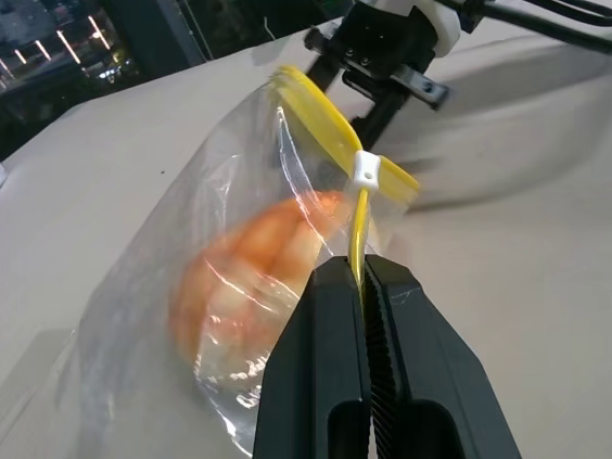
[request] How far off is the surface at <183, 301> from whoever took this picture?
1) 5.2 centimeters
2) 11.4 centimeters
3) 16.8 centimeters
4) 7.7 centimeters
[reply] 3)
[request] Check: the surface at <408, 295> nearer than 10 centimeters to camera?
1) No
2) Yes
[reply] 2)
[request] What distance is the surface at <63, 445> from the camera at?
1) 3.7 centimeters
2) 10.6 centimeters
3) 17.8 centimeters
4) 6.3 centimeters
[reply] 3)
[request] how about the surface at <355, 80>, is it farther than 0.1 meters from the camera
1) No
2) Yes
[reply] 2)
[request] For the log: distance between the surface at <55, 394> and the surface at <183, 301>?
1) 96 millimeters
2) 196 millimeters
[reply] 1)
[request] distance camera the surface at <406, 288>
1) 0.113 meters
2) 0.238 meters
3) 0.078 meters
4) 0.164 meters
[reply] 3)
